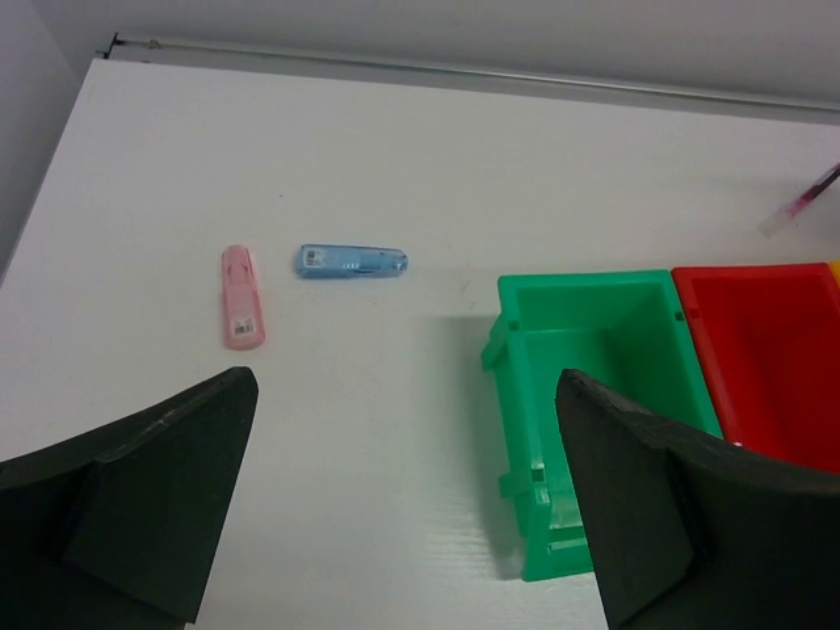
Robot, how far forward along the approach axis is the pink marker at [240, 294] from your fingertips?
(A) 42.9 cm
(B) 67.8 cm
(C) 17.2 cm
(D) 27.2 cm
C
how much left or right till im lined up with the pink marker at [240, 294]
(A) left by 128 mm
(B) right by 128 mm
A
